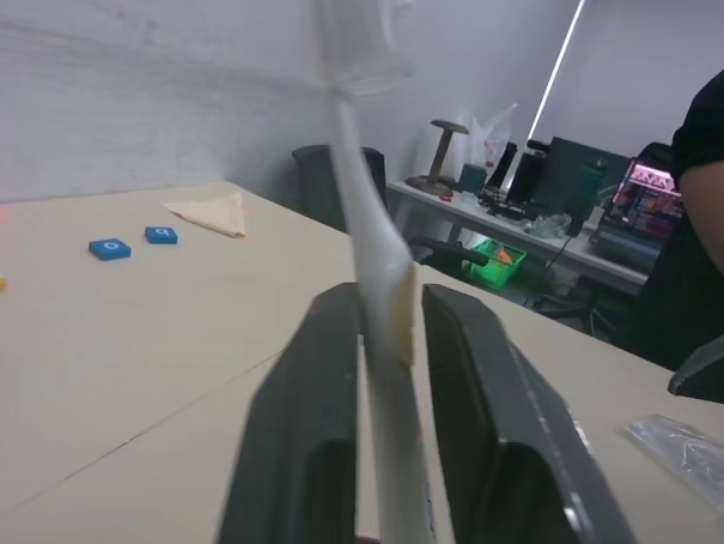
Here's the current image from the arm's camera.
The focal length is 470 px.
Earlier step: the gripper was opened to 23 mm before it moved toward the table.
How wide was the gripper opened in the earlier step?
The gripper was opened to 23 mm.
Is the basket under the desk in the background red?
No, it's green
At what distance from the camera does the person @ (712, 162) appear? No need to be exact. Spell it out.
Fifty-eight centimetres.
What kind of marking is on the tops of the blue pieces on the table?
A white letter or symbol
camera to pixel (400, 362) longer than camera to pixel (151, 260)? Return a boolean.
False
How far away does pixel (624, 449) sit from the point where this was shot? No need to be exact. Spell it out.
Forty-five centimetres.
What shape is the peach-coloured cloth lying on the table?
Roughly triangular
